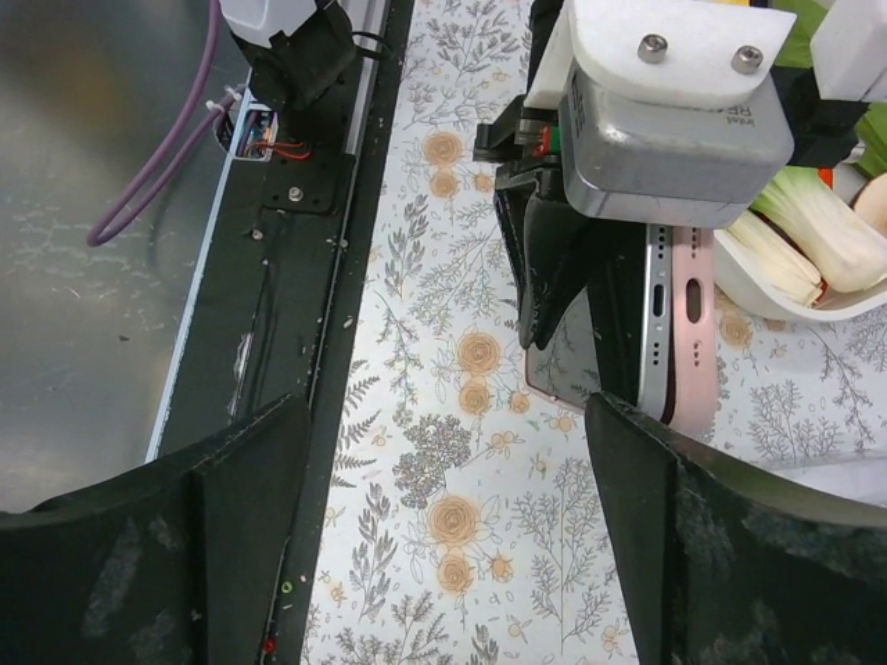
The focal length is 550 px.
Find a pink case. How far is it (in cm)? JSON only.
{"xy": [697, 388], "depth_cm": 13.9}
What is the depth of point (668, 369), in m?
0.14
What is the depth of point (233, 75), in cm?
57.3
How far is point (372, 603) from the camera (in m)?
0.44
